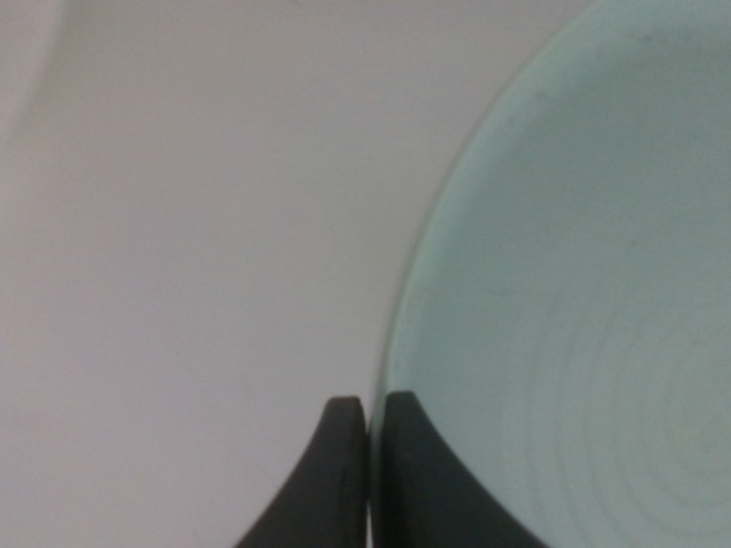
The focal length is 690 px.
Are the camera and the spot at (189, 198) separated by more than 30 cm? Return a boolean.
false
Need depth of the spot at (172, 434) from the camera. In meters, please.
0.207 m
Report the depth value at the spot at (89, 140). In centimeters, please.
20.5 cm
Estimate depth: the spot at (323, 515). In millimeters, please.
80 mm
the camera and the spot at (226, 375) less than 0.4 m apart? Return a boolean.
true
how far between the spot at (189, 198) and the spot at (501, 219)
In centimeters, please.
11.5 cm
